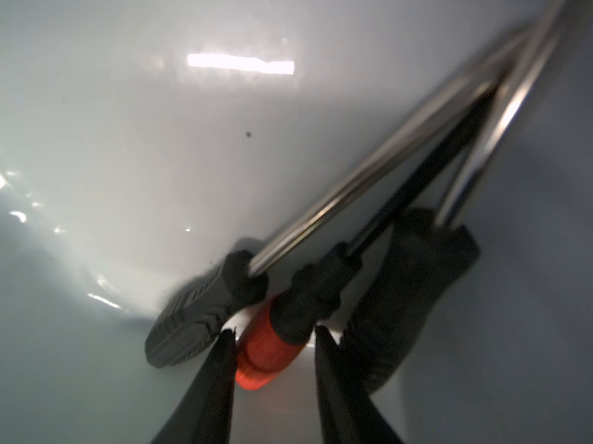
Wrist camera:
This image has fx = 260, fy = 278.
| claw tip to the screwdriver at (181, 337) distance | 1.5 in. |
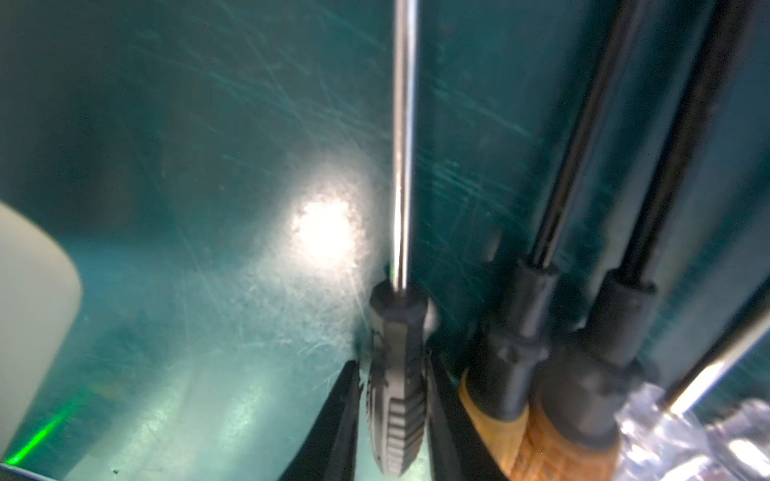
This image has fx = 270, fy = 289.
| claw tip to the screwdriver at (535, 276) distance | 2.4 in. |
